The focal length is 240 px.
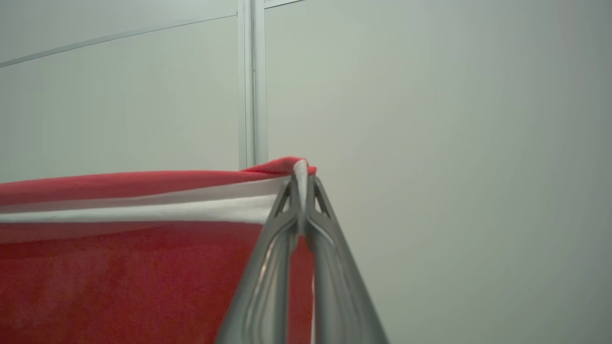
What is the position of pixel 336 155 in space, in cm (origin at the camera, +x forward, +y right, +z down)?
(51.7, 7.1, -3.1)

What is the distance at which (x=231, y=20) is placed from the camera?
0.622 metres

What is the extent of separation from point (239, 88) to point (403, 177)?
17.41 inches

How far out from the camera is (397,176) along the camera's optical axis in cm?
48.5

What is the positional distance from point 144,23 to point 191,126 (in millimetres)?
379

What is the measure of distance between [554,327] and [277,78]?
75.7 cm

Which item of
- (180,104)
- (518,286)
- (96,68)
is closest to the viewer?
(518,286)

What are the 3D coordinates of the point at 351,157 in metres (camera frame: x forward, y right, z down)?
(0.510, 0.102, -0.027)

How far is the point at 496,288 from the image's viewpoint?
0.423 m

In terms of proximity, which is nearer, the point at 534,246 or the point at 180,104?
the point at 534,246

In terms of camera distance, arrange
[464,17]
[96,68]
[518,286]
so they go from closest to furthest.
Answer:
[518,286]
[464,17]
[96,68]

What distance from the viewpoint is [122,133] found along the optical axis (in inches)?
25.66

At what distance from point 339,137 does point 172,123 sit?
443 millimetres

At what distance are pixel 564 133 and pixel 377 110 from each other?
0.361 metres

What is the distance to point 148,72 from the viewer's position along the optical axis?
0.661 m

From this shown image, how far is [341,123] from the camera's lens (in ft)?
1.713

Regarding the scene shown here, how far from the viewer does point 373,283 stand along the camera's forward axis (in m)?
0.470

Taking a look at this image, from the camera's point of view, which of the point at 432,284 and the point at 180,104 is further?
the point at 180,104

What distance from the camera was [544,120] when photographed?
1.425 ft

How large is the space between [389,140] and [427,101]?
11.3 centimetres

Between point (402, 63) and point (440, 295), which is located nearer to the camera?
point (440, 295)

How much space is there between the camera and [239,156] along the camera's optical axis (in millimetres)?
567

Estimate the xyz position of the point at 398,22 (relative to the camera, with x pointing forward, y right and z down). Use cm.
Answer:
(51.7, 21.2, -33.0)
